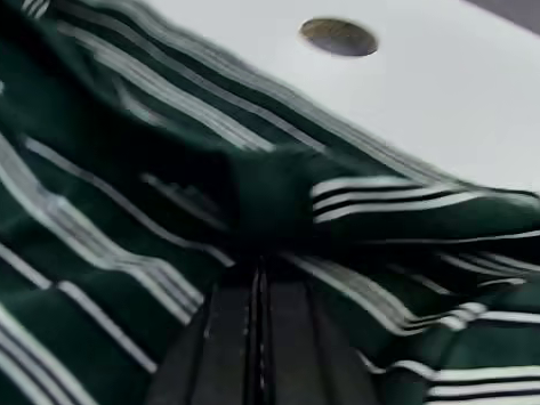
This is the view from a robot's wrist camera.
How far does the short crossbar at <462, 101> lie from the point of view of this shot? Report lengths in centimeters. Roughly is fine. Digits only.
no short crossbar visible
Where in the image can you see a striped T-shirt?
<82, 168>
